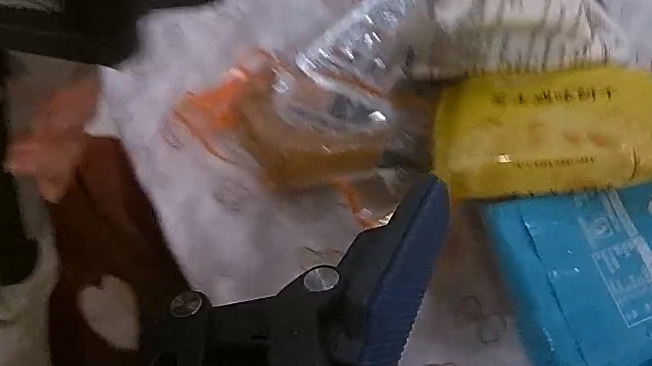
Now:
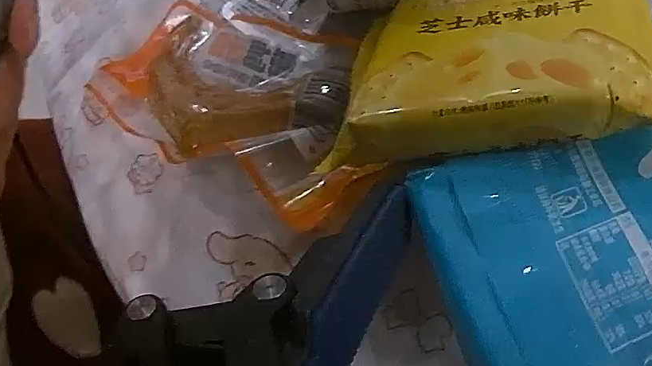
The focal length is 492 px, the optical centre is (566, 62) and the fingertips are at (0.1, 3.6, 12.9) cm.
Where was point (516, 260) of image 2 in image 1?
[566, 264]
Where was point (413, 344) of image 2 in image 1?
[475, 336]
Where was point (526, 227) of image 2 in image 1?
[572, 244]
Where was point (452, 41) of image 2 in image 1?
[518, 113]
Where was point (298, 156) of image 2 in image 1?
[384, 191]
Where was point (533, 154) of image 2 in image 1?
[577, 196]
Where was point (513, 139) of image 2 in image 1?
[566, 186]
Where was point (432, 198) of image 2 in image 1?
[506, 223]
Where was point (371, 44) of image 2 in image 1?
[449, 109]
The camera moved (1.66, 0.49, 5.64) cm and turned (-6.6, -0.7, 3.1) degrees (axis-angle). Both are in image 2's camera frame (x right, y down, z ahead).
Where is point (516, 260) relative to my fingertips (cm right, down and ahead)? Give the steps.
In image 1: (566, 264)
Lens distortion: too large to triangulate
Estimated depth ~ 10.4 cm
Right of the camera ~ -1.1 cm
Down from the camera ~ 4.5 cm
Offset = (right, down, depth) - fingertips = (-1.1, 4.5, 10.4) - (0.1, 3.6, 12.9) = (-1.2, 0.9, -2.5) cm
Between the fingers? maybe
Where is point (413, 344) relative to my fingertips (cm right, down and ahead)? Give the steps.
In image 1: (475, 336)
Lens distortion: too large to triangulate
Estimated depth ~ 12.2 cm
Right of the camera ~ -4.5 cm
Down from the camera ~ 8.3 cm
Offset = (right, down, depth) - fingertips = (-4.5, 8.3, 12.2) - (0.1, 3.6, 12.9) = (-4.6, 4.7, -0.7) cm
Between the fingers? no
